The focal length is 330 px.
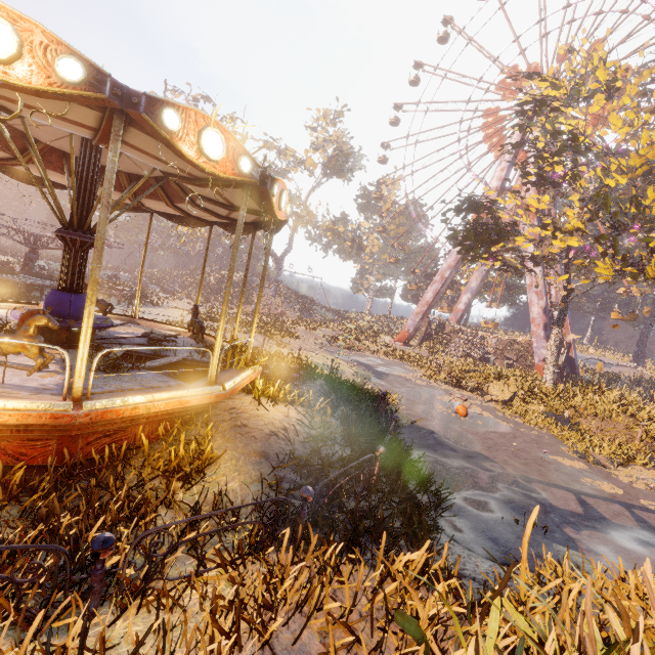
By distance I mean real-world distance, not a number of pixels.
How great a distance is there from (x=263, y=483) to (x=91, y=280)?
135 inches

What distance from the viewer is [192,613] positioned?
9.36ft

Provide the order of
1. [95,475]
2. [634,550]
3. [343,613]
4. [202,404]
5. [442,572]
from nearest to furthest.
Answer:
1. [343,613]
2. [442,572]
3. [95,475]
4. [202,404]
5. [634,550]

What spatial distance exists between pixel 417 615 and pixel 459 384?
62.5 ft

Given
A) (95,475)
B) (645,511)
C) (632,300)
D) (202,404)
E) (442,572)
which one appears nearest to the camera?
(442,572)

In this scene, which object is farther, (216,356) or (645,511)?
(645,511)

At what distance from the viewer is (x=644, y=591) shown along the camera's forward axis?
13.1 feet

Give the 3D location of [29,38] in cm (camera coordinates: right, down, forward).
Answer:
(-279, -270, 306)

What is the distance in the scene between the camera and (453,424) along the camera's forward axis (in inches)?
497

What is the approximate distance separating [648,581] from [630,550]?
585 centimetres

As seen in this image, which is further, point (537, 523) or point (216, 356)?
point (537, 523)

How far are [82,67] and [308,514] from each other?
562 cm

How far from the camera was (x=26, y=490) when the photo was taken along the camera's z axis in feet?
12.2

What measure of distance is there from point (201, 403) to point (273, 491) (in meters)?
1.71

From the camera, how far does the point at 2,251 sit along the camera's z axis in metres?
36.2

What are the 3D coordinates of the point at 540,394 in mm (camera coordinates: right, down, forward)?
(11453, 3598, 17578)

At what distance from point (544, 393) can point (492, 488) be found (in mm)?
12899

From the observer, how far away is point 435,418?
12930 mm

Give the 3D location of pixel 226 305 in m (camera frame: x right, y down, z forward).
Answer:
(-1.67, -0.36, 5.41)

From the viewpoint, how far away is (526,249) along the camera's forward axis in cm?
2994

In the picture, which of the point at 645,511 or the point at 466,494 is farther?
the point at 645,511

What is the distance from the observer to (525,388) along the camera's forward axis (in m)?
18.9

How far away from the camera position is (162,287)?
46.1 metres
